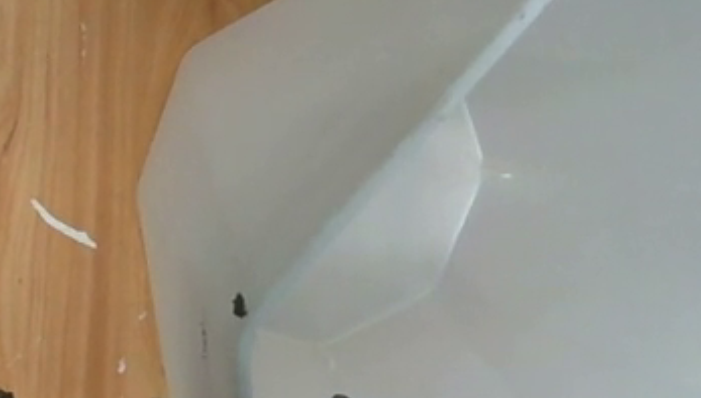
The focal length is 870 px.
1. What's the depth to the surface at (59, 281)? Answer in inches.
14.4
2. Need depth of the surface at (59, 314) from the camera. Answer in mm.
368
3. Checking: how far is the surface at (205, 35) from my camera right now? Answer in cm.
36.6
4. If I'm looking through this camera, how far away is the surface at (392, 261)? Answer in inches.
16.2
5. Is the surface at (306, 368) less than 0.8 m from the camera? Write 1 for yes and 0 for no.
1
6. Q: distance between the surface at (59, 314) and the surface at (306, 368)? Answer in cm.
11.4
